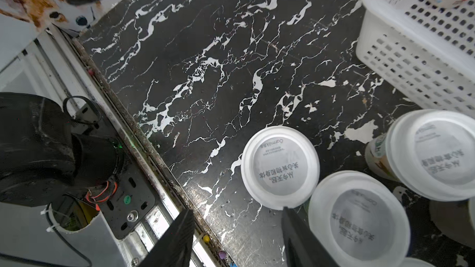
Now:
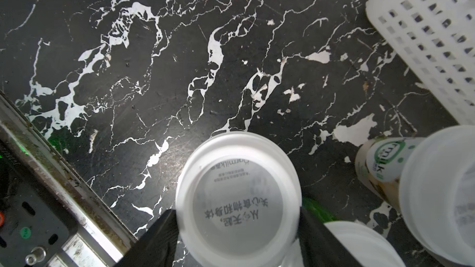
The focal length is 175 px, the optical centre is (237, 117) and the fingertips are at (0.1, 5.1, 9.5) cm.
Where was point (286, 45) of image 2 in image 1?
[304, 77]
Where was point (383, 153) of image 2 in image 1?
[379, 139]
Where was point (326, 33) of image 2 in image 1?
[331, 69]
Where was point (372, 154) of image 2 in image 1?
[374, 142]
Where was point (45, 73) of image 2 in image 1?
[153, 98]
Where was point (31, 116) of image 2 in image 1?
[140, 123]
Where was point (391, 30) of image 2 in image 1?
[373, 63]
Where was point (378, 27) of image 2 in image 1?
[366, 63]
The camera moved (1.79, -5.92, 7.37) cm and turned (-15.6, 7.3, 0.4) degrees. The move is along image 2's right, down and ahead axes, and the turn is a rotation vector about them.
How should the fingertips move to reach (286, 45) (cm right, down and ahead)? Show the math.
Match in image 1: (304, 77)
Lens distortion: small, but non-square pixels can throw off triangulation
Depth ≈ 16.8 cm
Right of the camera ≈ 4.7 cm
Down from the camera ≈ -6.5 cm
From the fingertips = (right, down, depth) − fingertips = (4.7, -6.5, 16.8) − (0.1, 5.1, 9.5) = (4.6, -11.6, 7.3) cm
Between the fingers? no
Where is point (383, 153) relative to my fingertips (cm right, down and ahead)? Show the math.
Match in image 1: (379, 139)
Lens distortion: small
Corrected for the turn = (379, 139) rotated by (15.6, -7.3, -0.4) degrees = (346, 90)
Disparity in y = 90 − 153 = -63 px
Pixels from centre = 90 − 117 = -27 px
Depth = (focal length × move down − pixels from centre × move ahead) ÷ disparity = (175 × (-5.92) − (-27) × 7.37) ÷ (-63) = (-1036 − (-198.99)) ÷ (-63) = -837.01 ÷ (-63) = 13.3 cm
Right of the camera ≈ 11.1 cm
Down from the camera ≈ 2.5 cm
From the fingertips = (right, down, depth) − fingertips = (11.1, 2.5, 13.3) − (0.1, 5.1, 9.5) = (11.0, -2.6, 3.8) cm
Between the fingers? no
